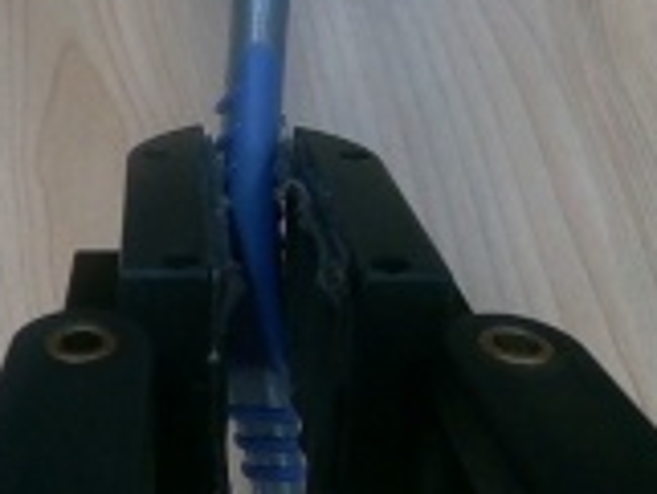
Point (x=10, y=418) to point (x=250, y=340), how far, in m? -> I'd say 0.035 metres.
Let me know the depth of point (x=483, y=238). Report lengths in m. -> 0.235 metres.
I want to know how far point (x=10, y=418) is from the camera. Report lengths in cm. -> I'd say 6.1 centimetres.
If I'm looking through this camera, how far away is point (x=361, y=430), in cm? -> I'd say 7.8 centimetres.
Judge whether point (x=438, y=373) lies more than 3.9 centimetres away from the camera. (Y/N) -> Y
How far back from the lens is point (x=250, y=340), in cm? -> Its depth is about 9.3 centimetres.
